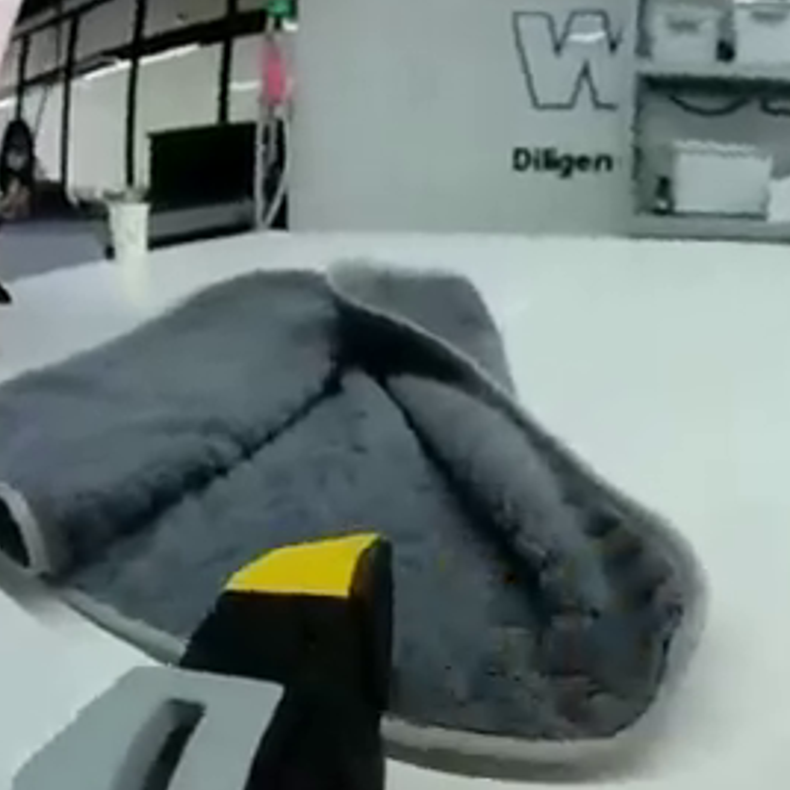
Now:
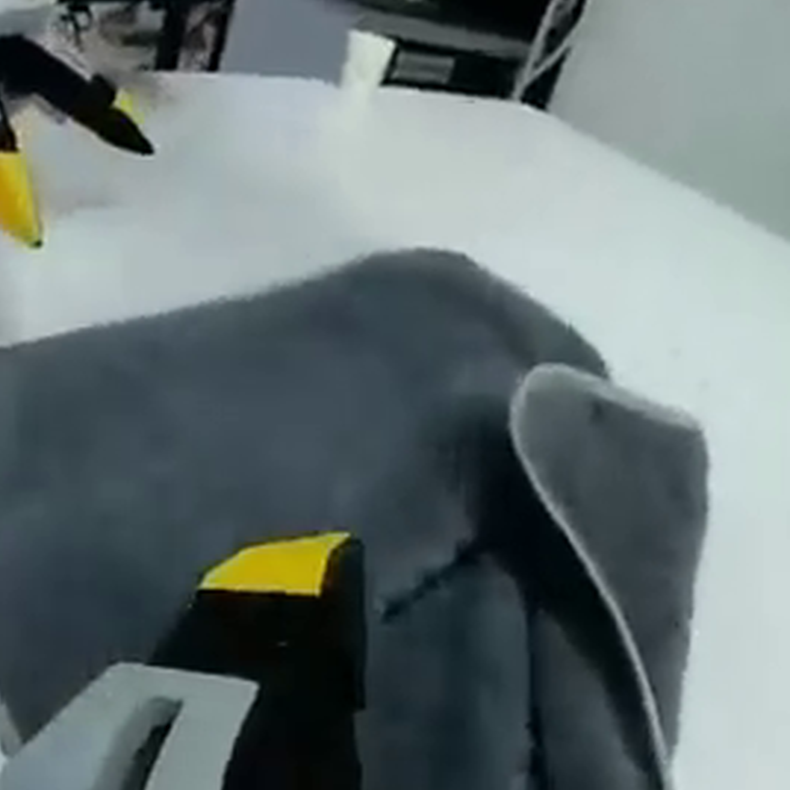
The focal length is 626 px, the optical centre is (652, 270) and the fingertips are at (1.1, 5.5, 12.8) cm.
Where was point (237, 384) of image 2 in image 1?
[141, 360]
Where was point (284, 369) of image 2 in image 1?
[171, 345]
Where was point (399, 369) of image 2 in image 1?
[250, 318]
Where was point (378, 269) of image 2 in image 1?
[213, 293]
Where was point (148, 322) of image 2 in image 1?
[57, 364]
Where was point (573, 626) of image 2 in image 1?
[436, 378]
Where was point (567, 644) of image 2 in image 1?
[438, 386]
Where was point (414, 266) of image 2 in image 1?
[235, 283]
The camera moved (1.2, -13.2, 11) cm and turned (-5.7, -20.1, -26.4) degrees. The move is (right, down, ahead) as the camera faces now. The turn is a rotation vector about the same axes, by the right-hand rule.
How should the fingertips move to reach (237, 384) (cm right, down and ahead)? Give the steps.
Same point in image 1: (141, 360)
Lens distortion: too large to triangulate
Depth by eye ≈ 21.6 cm
Right of the camera ≈ -17.3 cm
Down from the camera ≈ 4.8 cm
From the fingertips = (right, down, depth) - fingertips = (-17.3, 4.8, 21.6) - (1.1, 5.5, 12.8) = (-18.4, -0.7, 8.8) cm
Is that point where the fingertips would close? no
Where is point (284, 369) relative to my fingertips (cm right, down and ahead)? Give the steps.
Same point in image 1: (171, 345)
Lens distortion: too large to triangulate
Depth by eye ≈ 23.6 cm
Right of the camera ≈ -16.0 cm
Down from the camera ≈ 4.3 cm
From the fingertips = (right, down, depth) - fingertips = (-16.0, 4.3, 23.6) - (1.1, 5.5, 12.8) = (-17.1, -1.2, 10.8) cm
Is that point where the fingertips would close? no
